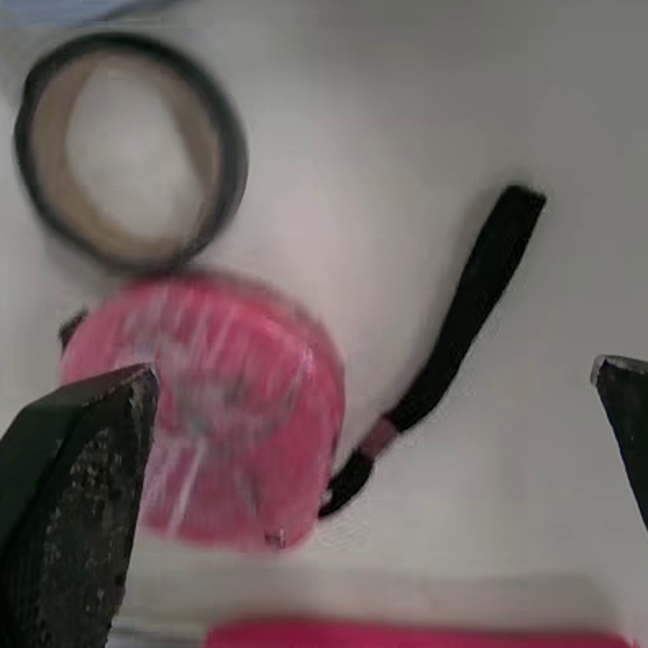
the black tape roll_width ... 4.2 centimetres
the black tape roll depth (from camera) ... 11.1 centimetres
